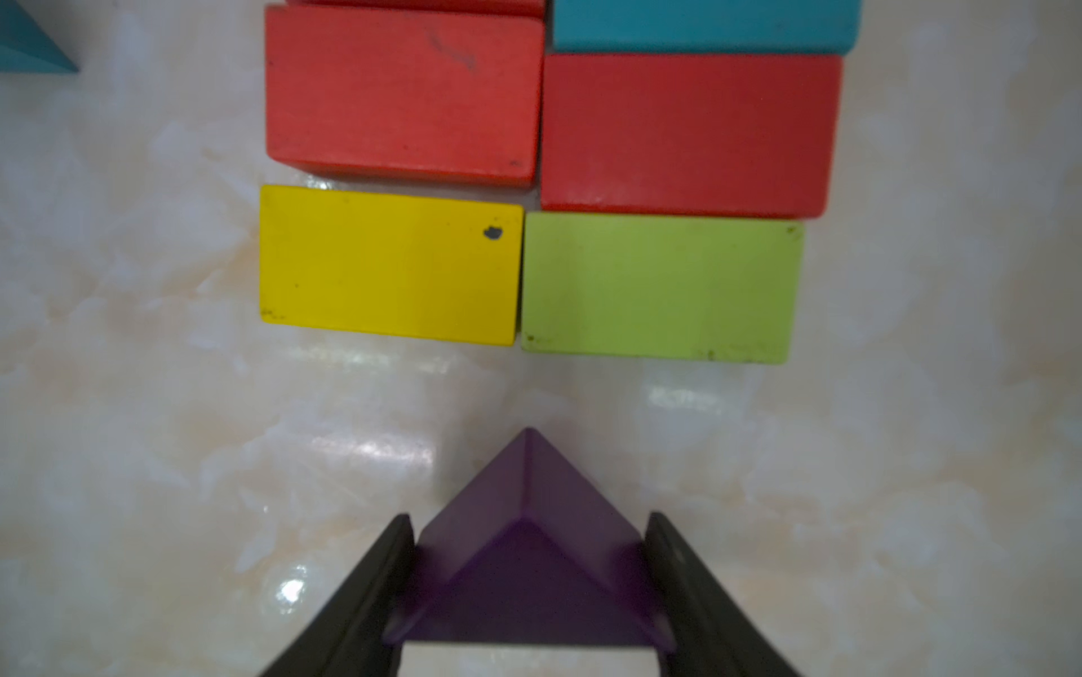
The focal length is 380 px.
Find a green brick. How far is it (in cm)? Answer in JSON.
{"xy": [682, 288], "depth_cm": 8.5}
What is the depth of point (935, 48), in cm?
8.9
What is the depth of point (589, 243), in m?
0.084
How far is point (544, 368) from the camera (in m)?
0.104
